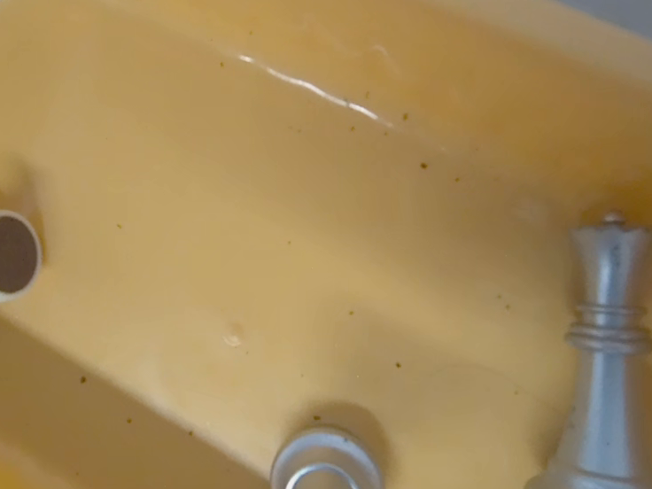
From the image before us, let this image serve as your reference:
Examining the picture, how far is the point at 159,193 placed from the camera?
163 mm

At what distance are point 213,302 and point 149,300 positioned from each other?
19 mm

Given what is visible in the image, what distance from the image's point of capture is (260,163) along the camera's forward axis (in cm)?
15.9

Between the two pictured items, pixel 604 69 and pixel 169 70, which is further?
pixel 169 70

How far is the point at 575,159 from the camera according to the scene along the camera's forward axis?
14.6 cm

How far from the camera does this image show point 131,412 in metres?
0.172

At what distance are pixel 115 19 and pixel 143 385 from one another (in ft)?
0.322

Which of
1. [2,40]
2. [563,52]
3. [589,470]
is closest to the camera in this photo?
[563,52]

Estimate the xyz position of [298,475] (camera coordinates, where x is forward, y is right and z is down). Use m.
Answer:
(0.155, -0.008, 0.055)

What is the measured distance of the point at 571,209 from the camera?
154 millimetres

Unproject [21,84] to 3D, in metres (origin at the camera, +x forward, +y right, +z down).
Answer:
(0.162, -0.089, -0.043)

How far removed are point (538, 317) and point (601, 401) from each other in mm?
24

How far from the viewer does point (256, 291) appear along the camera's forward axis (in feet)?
0.538

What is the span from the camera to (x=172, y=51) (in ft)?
0.518

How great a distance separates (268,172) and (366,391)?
2.39 inches

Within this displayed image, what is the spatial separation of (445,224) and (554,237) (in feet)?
0.083

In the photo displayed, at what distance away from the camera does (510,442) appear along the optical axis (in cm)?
16.2

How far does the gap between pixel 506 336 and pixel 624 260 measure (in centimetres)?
3.3

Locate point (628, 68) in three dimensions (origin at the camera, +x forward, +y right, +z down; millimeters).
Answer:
(93, 42, -24)

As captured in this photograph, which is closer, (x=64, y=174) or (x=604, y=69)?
(x=604, y=69)

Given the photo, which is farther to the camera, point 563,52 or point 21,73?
point 21,73

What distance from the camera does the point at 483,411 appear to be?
6.38 inches

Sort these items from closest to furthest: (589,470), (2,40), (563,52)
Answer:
(563,52) < (589,470) < (2,40)
